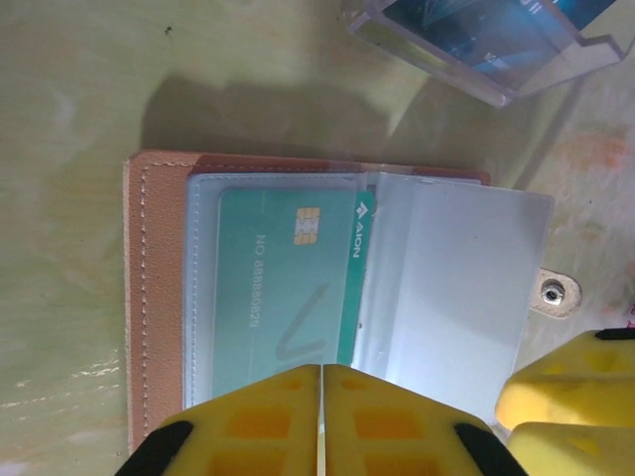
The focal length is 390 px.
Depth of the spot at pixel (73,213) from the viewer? about 8.4 cm
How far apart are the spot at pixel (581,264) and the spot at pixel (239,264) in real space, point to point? about 34.7 cm
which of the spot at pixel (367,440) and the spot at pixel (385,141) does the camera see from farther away the spot at pixel (385,141)
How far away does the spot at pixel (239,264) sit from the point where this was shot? about 10.3 cm
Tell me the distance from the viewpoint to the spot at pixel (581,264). about 34.0 cm
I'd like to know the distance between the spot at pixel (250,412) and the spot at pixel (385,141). about 10.4 cm
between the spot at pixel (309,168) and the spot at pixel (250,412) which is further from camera the spot at pixel (309,168)
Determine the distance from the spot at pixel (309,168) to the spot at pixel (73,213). about 6.4 cm
